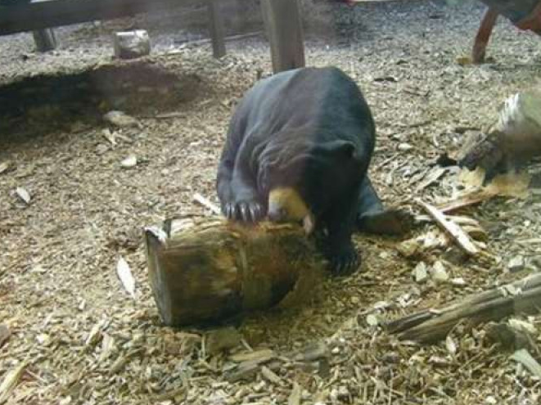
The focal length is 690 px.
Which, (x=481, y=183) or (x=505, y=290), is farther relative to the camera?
(x=481, y=183)

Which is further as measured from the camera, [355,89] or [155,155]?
[155,155]

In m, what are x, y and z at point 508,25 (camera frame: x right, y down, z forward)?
(2.71, -2.01, 7.66)

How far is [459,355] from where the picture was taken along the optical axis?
7.84 feet

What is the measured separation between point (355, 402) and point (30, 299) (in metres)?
1.59

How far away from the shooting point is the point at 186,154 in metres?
4.66

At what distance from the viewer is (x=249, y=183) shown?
10.5ft

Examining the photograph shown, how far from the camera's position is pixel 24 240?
144 inches

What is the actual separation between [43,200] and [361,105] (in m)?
2.06

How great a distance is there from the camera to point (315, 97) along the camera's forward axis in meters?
3.14

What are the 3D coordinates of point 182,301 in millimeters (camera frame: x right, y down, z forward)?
(-323, 365, 2571)

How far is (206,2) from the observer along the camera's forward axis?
21.0 feet

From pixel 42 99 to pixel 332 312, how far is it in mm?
4227

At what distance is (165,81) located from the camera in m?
6.39

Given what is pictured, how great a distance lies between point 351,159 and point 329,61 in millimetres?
4125

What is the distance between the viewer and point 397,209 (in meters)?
3.32

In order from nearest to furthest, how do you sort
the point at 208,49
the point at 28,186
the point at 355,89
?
the point at 355,89
the point at 28,186
the point at 208,49

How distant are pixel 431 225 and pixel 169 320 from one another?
1.38m

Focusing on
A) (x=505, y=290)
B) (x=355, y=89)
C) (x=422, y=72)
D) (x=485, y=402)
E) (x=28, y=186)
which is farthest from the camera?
(x=422, y=72)

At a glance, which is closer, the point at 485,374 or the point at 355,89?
the point at 485,374

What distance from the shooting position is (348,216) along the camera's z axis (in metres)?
3.03

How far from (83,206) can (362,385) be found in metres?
2.27

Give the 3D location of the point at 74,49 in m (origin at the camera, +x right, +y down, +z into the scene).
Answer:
(-2.28, -1.79, 8.05)
